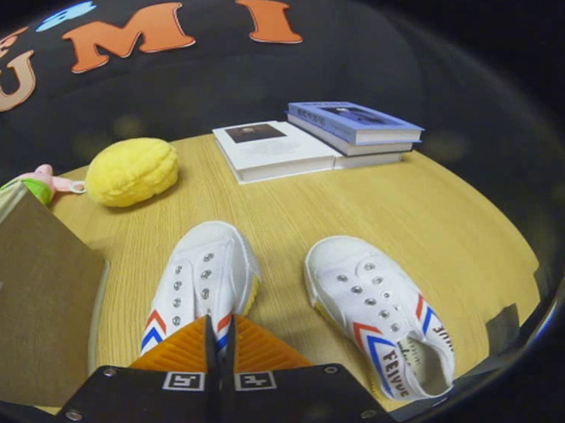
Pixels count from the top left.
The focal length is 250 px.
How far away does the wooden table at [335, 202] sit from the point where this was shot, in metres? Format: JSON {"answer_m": 0.343}
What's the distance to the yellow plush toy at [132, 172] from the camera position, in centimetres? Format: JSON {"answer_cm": 28.6}
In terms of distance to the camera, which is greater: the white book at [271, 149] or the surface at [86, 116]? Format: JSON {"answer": "surface at [86, 116]"}
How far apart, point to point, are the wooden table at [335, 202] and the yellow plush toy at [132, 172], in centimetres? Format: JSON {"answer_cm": 28.4}
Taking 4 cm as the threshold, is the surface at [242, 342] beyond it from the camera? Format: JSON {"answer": true}
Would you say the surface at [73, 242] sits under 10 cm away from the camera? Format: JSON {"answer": false}
